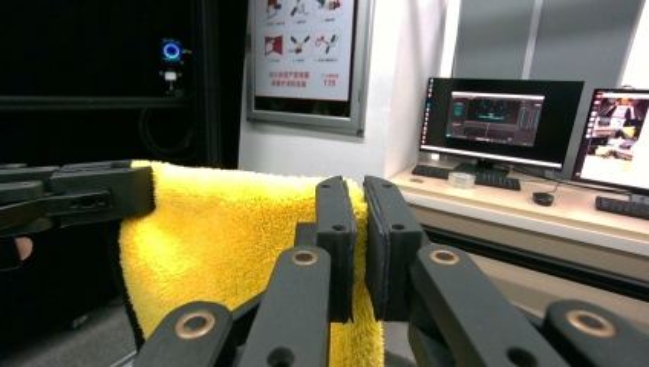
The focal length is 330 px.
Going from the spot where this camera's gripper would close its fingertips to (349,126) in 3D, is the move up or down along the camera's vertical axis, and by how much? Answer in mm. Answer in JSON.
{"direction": "up", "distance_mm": 241}

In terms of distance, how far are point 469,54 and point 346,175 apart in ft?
2.994

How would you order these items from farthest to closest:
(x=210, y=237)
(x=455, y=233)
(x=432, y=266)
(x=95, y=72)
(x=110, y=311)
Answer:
(x=110, y=311)
(x=95, y=72)
(x=455, y=233)
(x=210, y=237)
(x=432, y=266)

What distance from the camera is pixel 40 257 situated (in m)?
1.335

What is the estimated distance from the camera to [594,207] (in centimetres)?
116.0

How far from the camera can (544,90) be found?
4.391 ft

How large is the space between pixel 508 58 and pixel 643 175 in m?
0.733

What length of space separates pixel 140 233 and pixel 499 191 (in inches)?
53.57

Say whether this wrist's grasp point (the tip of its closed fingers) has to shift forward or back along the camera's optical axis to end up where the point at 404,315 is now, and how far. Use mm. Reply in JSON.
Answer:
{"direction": "back", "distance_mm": 30}

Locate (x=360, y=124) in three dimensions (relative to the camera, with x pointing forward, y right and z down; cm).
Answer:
(134.5, 14.8, -23.6)

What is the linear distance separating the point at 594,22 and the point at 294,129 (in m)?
1.336

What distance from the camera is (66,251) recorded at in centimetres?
141.4

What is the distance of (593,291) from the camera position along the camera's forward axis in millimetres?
1060

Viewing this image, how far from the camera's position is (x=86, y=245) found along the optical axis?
4.845ft

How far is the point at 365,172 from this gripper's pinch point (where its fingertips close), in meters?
1.290

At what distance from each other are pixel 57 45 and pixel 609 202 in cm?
192.2

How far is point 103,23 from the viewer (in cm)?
114.2

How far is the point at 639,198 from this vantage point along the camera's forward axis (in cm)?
123.3

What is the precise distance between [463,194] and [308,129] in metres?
0.705

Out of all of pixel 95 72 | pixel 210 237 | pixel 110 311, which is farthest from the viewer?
pixel 110 311

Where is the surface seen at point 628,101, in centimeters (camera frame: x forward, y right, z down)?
(117.4, 108.1, -29.0)

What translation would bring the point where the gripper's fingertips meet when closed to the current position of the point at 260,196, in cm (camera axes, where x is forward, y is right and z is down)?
(2.5, -3.5, -0.1)

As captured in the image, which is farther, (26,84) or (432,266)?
(26,84)

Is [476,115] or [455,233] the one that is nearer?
[455,233]

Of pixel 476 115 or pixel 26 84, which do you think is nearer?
pixel 26 84

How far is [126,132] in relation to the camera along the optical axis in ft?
4.257

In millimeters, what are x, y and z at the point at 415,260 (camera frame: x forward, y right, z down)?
(72, 20, 17)
